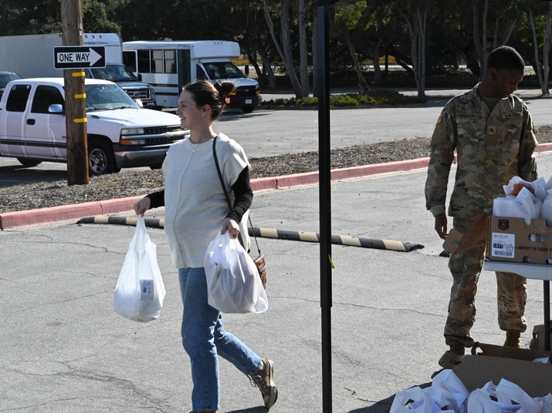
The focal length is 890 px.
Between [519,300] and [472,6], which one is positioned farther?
[472,6]

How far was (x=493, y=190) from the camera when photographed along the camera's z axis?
517cm

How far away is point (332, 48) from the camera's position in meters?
57.5

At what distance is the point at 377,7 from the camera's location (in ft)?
131

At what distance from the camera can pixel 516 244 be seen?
4108mm

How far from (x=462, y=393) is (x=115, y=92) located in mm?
14631

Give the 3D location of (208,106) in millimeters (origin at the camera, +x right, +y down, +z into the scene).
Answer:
(-366, -538, 4794)

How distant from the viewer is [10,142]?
16.9m

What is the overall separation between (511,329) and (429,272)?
105 inches

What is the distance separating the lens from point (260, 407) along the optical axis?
202 inches

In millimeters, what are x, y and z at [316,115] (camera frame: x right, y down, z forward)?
(1379, -3115, 30485)

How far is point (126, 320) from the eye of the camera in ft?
22.9

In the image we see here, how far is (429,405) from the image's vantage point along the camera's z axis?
3808mm

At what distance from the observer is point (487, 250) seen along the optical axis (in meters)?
4.23

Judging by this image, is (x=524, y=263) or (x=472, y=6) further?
(x=472, y=6)

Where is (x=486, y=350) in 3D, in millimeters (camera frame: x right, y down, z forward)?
(1074, 733, 4515)

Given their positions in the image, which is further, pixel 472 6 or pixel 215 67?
pixel 472 6

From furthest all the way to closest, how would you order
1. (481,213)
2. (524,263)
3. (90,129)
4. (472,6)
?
(472,6), (90,129), (481,213), (524,263)

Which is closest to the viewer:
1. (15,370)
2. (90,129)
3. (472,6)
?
(15,370)

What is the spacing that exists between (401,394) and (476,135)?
1.86 meters

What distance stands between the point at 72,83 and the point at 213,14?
41.2m

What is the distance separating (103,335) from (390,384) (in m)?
2.30

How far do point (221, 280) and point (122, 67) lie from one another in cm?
2812
